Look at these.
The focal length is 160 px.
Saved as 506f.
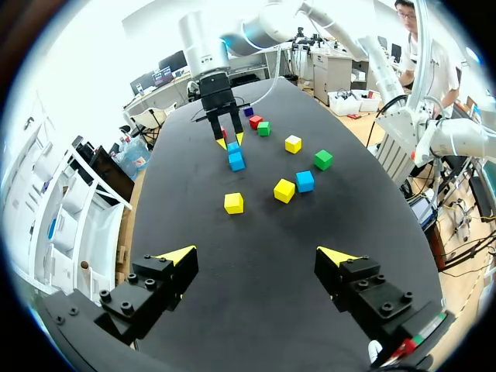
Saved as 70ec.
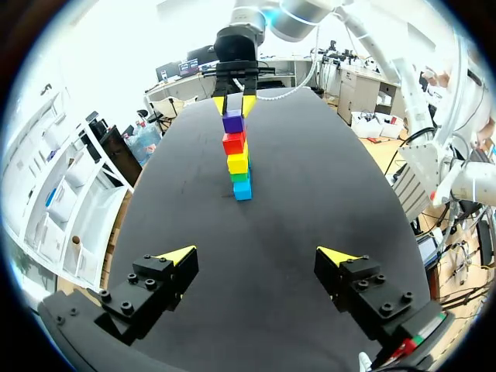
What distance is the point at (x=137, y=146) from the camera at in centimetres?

161.4 centimetres

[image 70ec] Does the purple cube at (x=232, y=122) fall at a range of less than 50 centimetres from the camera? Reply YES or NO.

YES

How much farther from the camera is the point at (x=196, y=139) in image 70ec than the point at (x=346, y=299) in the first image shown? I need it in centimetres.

44.0 centimetres

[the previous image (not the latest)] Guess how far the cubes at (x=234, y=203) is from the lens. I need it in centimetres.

30.6 centimetres

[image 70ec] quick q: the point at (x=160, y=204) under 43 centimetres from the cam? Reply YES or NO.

YES

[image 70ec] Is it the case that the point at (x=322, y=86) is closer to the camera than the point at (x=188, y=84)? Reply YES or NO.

YES

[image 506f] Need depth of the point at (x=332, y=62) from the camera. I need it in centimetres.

134.1 centimetres

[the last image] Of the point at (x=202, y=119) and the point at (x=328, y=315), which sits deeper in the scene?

the point at (x=202, y=119)

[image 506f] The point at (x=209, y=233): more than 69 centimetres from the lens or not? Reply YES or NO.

NO

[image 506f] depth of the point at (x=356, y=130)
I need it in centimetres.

148.8 centimetres

